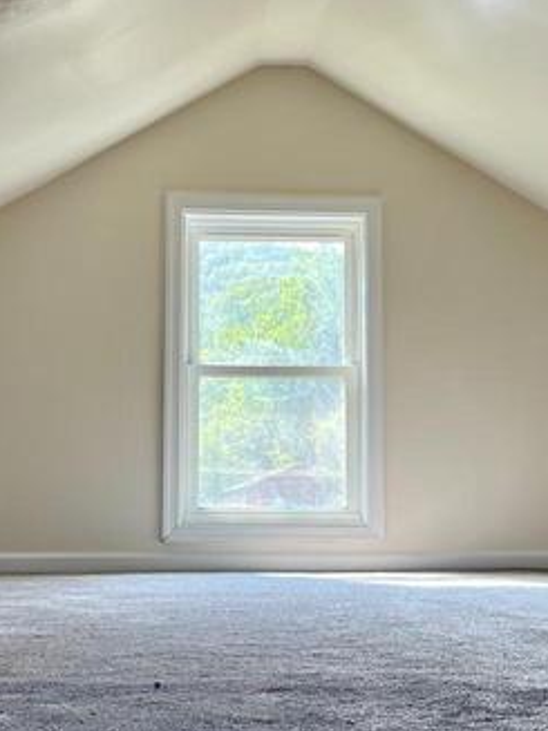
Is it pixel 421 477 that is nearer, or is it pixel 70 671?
pixel 70 671

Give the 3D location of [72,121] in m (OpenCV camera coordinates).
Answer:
(-0.78, -0.94, 4.35)

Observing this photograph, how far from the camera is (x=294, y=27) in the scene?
4.60 metres

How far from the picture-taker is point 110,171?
4929mm

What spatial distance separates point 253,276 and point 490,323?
1.08 meters

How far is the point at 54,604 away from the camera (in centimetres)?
323

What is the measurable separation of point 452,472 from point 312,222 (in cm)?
127

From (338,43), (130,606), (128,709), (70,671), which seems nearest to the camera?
(128,709)

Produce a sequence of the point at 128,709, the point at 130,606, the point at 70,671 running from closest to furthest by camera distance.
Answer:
the point at 128,709 < the point at 70,671 < the point at 130,606

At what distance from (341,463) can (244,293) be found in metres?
0.87

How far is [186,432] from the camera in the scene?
480 centimetres

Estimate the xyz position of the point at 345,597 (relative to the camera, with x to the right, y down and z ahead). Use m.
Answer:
(0.22, 0.72, 3.42)

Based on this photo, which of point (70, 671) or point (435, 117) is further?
point (435, 117)

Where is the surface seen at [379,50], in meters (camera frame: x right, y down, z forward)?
(0.42, -1.26, 4.49)

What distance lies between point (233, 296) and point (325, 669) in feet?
10.2

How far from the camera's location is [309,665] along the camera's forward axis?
206 cm

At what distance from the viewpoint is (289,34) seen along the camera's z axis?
4677 mm

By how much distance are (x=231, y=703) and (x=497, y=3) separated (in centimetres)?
273

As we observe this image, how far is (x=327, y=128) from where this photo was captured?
505 cm

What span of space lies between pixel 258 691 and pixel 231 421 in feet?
10.3

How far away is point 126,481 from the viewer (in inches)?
186

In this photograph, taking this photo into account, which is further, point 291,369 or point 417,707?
point 291,369

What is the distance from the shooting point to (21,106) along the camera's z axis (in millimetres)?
3949
